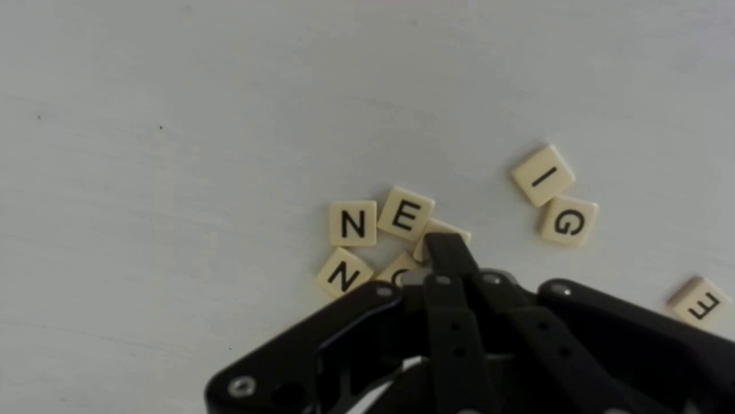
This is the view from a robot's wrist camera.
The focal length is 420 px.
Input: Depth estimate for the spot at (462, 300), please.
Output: 11.6 centimetres
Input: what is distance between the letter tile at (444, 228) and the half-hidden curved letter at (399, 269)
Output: 2.5 centimetres
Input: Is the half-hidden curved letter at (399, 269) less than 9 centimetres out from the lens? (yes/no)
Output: No
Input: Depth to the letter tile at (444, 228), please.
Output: 17.2 centimetres
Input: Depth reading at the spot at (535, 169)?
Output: 16.3 centimetres
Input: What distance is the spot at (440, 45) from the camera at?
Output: 15.4 centimetres
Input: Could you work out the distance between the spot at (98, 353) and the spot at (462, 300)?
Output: 17.0 centimetres
